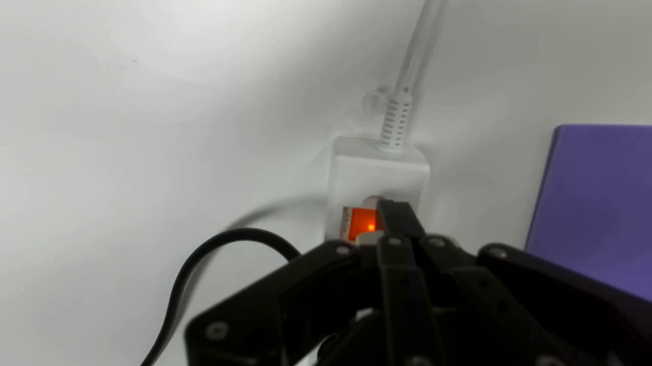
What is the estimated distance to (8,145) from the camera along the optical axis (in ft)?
0.726

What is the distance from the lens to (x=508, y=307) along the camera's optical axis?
0.089m

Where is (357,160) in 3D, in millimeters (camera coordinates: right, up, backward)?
(15, 12, -190)

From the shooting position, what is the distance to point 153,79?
20.6 centimetres

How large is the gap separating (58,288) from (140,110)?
0.148 m

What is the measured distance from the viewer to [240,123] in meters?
0.215

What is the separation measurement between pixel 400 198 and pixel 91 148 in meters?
0.182

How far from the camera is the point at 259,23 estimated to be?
195 millimetres

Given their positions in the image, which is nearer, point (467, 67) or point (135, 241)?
point (467, 67)

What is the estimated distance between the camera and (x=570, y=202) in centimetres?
23.3

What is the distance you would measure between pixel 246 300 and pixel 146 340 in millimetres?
231

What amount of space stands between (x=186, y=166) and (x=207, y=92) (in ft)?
0.155

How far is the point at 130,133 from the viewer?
0.715 ft

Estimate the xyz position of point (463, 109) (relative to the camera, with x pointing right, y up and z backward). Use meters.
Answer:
(0.077, 0.043, -0.213)

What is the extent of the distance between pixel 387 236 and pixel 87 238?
0.697ft

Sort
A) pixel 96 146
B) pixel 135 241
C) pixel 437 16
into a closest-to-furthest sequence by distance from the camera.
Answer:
pixel 437 16 → pixel 96 146 → pixel 135 241

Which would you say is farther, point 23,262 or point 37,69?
point 23,262

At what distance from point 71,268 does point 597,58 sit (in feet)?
1.139

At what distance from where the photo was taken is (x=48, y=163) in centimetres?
22.5

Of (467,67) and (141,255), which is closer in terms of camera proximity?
(467,67)

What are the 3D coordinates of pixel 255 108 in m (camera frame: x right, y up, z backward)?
(-0.041, 0.043, -0.212)

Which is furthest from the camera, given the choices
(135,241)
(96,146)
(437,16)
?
(135,241)

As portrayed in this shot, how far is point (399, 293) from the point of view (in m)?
0.093
